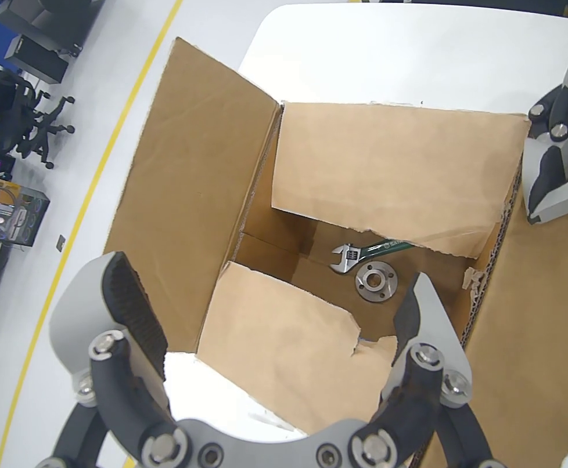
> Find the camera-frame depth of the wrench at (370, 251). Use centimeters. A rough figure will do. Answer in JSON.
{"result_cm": 39}
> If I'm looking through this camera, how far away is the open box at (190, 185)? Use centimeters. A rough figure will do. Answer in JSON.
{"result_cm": 28}
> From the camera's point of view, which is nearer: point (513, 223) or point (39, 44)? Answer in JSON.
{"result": "point (513, 223)"}
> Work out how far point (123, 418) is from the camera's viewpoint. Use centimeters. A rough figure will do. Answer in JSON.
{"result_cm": 6}
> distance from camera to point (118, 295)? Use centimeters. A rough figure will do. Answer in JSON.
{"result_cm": 9}
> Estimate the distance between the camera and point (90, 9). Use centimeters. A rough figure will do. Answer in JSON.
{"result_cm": 292}
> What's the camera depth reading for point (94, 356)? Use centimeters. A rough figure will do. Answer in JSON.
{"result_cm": 7}
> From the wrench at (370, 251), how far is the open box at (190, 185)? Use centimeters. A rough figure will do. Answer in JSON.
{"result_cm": 26}
